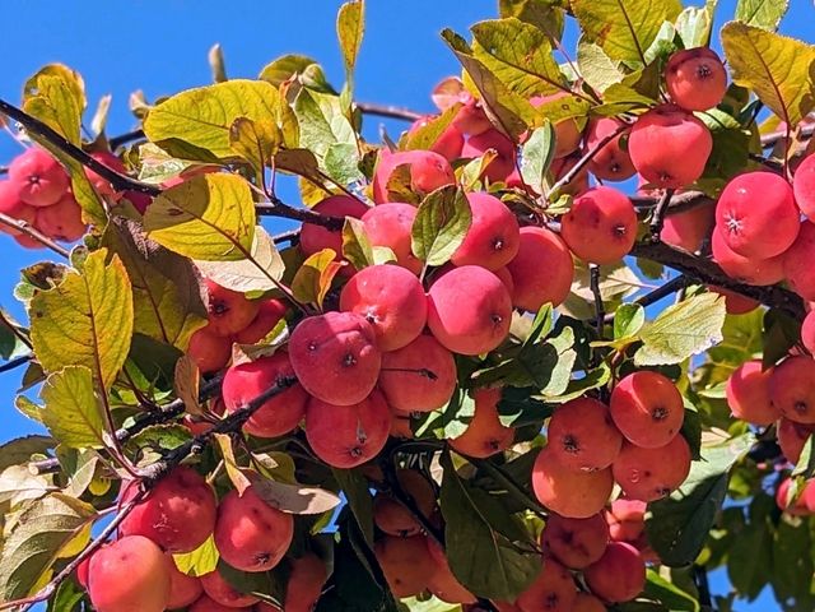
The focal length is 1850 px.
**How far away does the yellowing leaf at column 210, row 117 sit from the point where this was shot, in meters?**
0.686 metres

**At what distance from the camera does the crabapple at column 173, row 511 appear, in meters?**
0.597 metres

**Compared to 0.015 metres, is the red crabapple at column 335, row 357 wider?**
yes

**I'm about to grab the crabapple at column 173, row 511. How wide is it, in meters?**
0.032 metres

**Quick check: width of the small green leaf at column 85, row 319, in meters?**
0.035 metres

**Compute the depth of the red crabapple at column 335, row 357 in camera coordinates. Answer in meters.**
0.580 metres

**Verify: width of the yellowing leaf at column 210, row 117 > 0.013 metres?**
yes

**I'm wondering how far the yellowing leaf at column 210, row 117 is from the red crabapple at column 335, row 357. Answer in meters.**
0.146 metres

